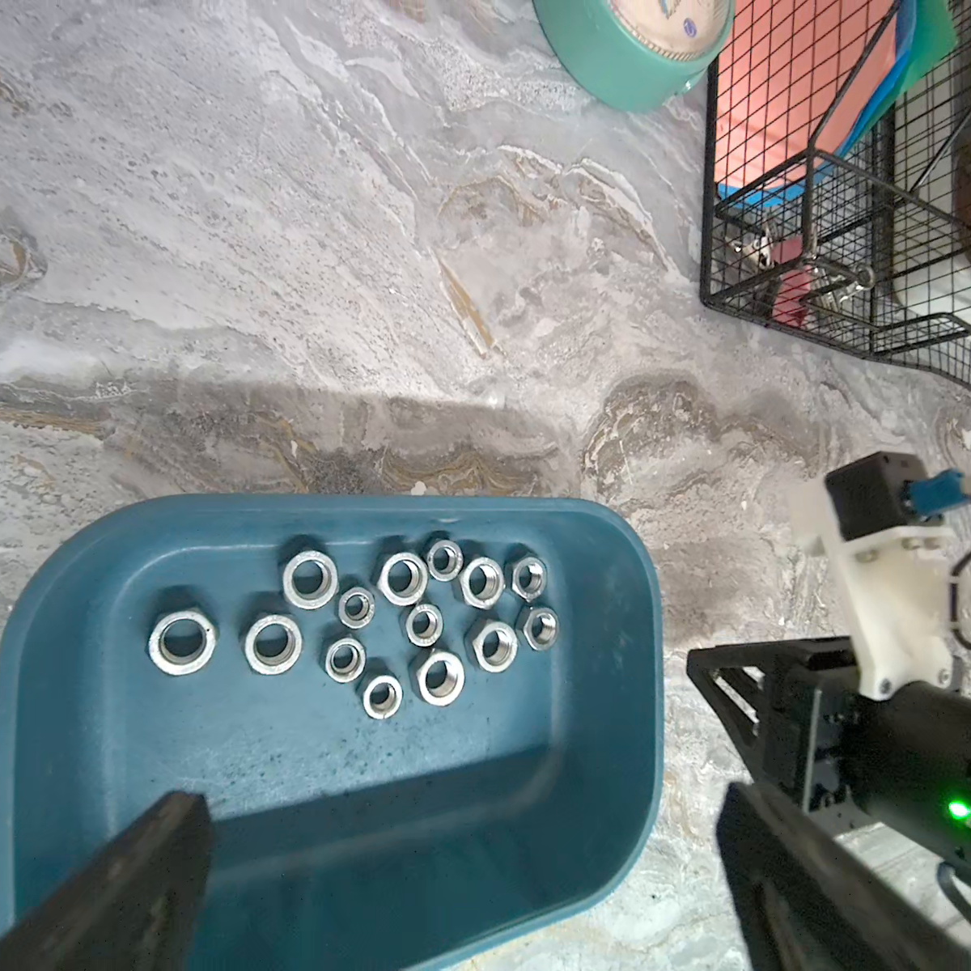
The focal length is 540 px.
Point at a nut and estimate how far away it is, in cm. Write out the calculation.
Location: (175, 662)
Edges: (182, 611), (182, 675)
Apparent size = 675 − 611 = 64 px
Physical size ≈ 2.4 cm
Distance from the camera = focal length × physical size / apparent size = 540 × 2.4 / 64 = 20.2 cm
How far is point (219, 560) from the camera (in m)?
0.229
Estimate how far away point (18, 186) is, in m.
0.205
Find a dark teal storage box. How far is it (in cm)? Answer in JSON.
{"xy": [412, 837], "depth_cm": 25.6}
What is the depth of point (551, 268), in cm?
30.6
